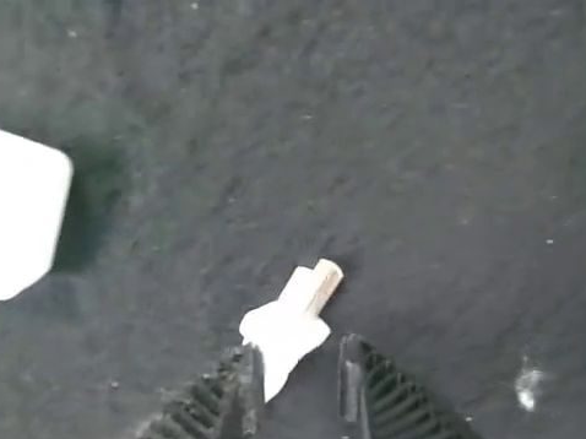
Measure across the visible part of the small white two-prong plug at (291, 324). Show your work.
Physical span ~ 1.6 cm
Edge pixels: (267, 302), (316, 347)
Span in the image = sqrt((316 - 267)**2 + (347 - 302)**2) = 67 px
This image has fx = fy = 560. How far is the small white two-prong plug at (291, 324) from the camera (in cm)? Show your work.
Distance from the camera = focal length * physical span / span in the image = 560 * 1.6 / 67 = 13.4 cm
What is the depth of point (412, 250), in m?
0.13
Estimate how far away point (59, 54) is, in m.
0.12
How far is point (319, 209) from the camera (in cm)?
12.8
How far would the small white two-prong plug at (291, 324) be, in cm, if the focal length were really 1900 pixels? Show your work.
Distance from the camera = focal length * physical span / span in the image = 1900 * 1.6 / 67 = 45.4 cm
